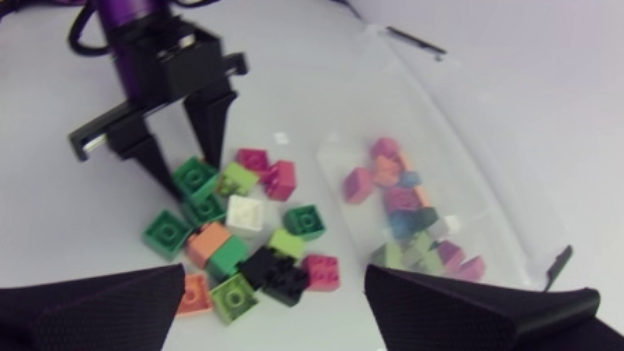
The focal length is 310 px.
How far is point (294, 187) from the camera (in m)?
0.320
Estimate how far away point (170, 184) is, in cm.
25.0
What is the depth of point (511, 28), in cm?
45.6
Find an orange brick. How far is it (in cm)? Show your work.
Location: (206, 241)
Endpoints: (190, 259), (220, 224)
Span in pixels = √((220 - 190)² + (259 - 224)²) = 46 px
Physical span ≈ 3.9 cm
Depth = focal length · physical span / span in pixels = 310 · 3.9 / 46 = 26.3 cm
